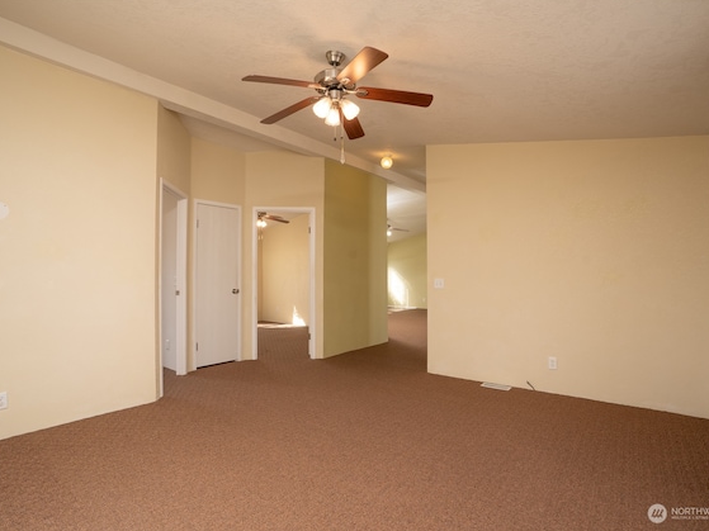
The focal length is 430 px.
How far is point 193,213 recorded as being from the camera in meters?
5.04

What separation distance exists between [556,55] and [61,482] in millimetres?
3993

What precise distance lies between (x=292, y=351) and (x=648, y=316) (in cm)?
434

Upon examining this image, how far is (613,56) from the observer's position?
9.38ft

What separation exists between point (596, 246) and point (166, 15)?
4.20m

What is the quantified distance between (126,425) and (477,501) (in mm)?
2563

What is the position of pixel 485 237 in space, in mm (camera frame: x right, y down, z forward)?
(1451, -312, 4893)

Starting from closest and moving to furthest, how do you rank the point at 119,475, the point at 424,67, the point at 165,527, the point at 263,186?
the point at 165,527 → the point at 119,475 → the point at 424,67 → the point at 263,186

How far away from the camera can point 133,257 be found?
11.8 feet

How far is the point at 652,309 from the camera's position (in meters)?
4.20

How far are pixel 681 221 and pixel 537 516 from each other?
326cm

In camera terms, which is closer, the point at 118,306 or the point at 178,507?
the point at 178,507

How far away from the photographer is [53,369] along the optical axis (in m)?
3.11

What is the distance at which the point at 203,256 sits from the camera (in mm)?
5178

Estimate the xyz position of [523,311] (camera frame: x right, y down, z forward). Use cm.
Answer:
(180, 49, 472)

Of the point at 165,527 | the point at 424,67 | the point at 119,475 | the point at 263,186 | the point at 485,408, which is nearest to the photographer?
the point at 165,527

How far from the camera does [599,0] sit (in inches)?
91.1

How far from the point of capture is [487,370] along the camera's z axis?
487 cm

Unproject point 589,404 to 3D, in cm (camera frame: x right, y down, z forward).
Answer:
(221, 132, 418)

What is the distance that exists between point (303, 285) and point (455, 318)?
4929 millimetres

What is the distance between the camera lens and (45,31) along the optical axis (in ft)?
9.24

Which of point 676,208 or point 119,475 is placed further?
point 676,208

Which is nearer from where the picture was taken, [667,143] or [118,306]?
[118,306]
